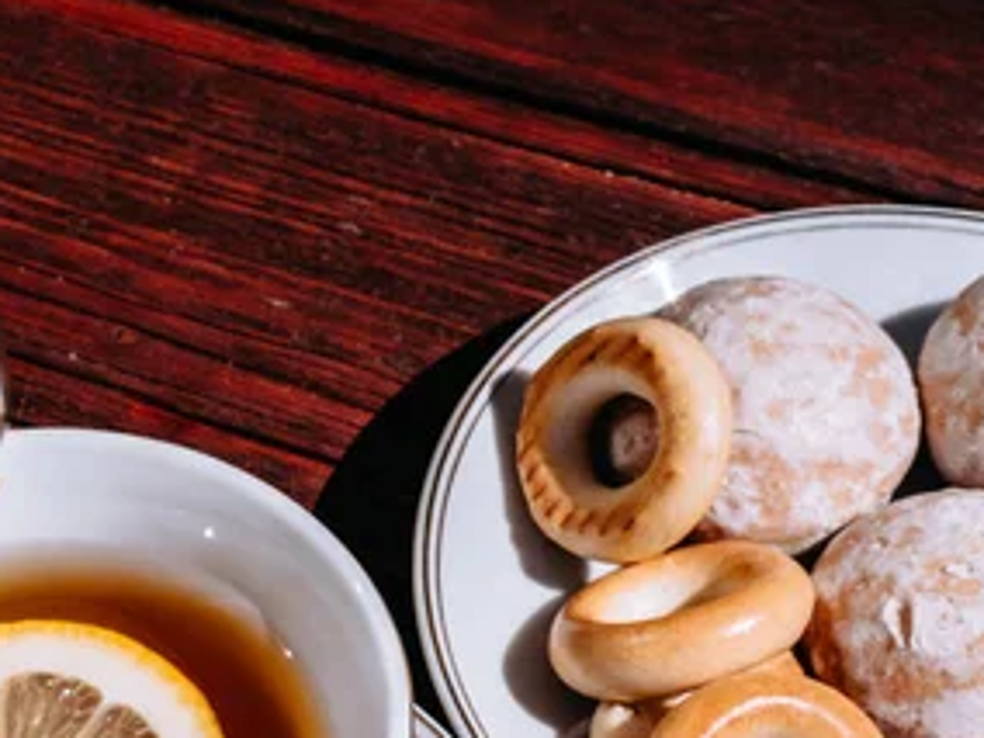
> Determine whether the glazed cookie at (795,410) is wider than 20 millimetres. Yes or no?
yes
> What is the distance between the camera and the glazed cookie at (795,410)?
486 millimetres
